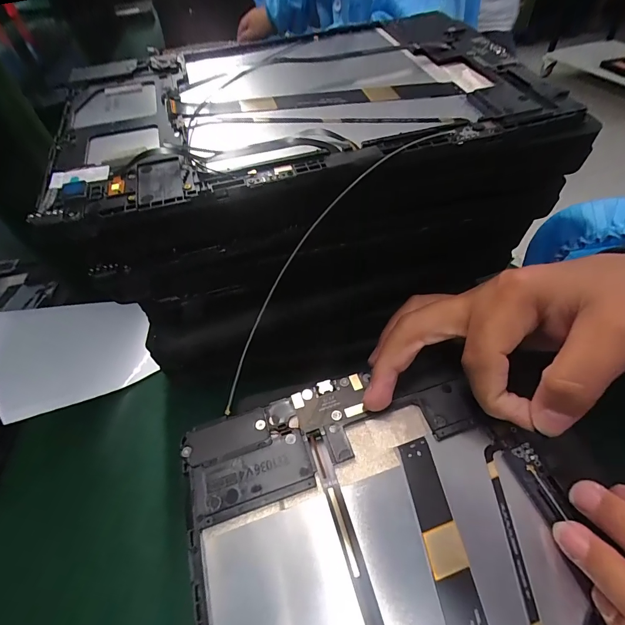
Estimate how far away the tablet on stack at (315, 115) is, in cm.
17.8
